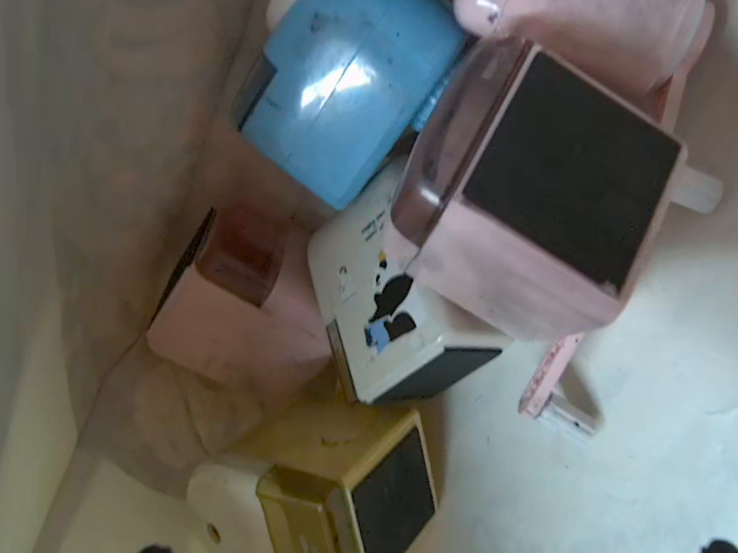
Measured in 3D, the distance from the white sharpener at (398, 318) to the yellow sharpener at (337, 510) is 6.5 cm.
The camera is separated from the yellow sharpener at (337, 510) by 20.3 cm.
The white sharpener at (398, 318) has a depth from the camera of 21.1 cm.
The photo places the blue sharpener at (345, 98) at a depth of 19.1 cm.
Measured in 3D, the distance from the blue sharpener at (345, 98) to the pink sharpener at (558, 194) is 8.7 cm.
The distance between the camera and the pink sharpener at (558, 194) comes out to 13.3 cm.
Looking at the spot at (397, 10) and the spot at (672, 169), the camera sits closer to the spot at (672, 169).
